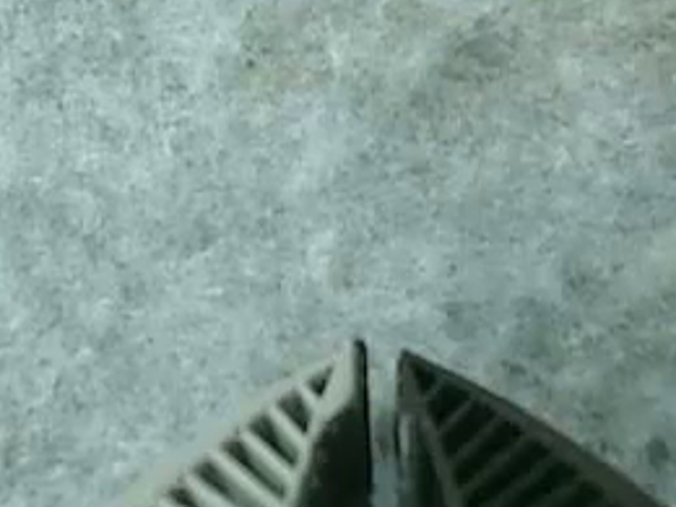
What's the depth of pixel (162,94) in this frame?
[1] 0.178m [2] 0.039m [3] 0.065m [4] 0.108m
[1] 0.178m
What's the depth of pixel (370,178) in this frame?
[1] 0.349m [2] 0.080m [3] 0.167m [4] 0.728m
[3] 0.167m
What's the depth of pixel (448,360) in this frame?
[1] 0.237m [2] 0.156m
[2] 0.156m
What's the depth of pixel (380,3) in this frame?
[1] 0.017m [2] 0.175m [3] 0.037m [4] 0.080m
[2] 0.175m
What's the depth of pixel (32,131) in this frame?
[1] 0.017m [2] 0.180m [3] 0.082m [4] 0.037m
[2] 0.180m
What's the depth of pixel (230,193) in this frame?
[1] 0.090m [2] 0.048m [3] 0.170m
[3] 0.170m
